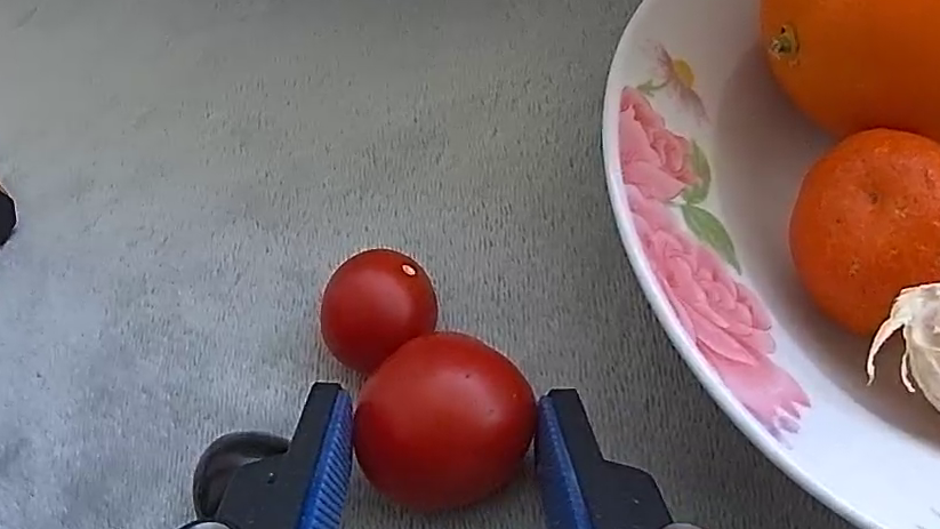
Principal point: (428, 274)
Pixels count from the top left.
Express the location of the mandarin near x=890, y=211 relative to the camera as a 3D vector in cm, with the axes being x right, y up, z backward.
[8.1, 0.3, -10.6]
